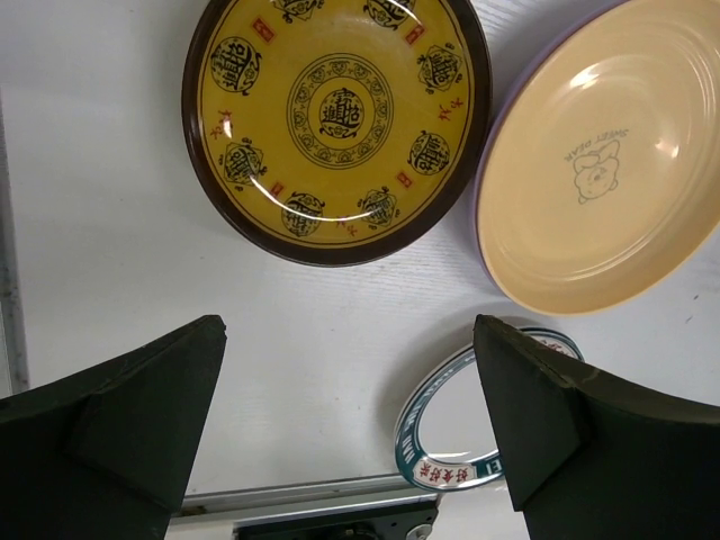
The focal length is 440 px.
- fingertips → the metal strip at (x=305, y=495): 0.293 meters.
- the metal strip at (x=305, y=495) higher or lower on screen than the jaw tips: Lower.
